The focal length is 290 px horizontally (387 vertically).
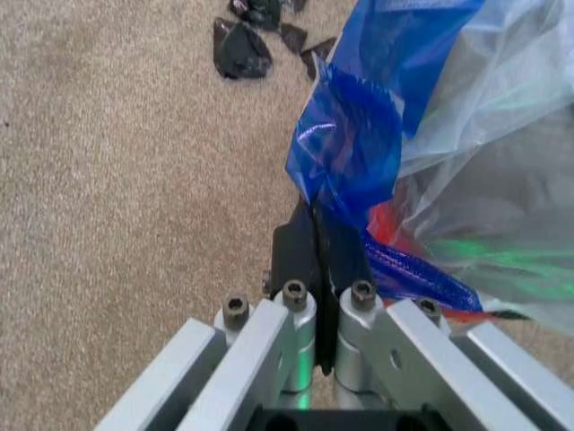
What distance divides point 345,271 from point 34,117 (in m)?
0.32

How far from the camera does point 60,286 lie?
9.90 inches

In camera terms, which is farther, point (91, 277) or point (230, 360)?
point (91, 277)

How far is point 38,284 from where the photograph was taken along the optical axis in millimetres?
247

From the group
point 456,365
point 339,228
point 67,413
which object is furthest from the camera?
point 67,413

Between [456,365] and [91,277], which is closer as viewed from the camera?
[456,365]

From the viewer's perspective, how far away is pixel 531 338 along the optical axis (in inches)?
15.91

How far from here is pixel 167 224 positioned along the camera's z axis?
0.954 feet

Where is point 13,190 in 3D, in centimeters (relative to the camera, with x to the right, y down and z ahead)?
(-24.1, -1.7, 25.5)

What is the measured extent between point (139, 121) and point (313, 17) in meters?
0.26

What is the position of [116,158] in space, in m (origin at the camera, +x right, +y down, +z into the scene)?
(-0.169, -0.043, 0.288)

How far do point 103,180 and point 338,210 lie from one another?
0.836 feet

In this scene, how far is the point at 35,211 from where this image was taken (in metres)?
0.26

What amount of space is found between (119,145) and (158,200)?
0.06m

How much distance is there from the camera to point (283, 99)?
365mm

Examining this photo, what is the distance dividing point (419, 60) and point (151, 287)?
26.0cm

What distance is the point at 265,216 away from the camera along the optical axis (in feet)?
1.07

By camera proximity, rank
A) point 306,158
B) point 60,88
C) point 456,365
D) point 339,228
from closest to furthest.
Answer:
point 456,365, point 339,228, point 306,158, point 60,88

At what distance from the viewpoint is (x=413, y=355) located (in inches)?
2.65

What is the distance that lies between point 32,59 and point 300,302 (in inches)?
13.65

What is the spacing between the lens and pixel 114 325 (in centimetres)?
25.9

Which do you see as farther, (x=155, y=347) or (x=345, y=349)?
(x=155, y=347)

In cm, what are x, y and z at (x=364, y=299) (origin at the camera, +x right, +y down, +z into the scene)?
(2.3, 1.8, 8.5)
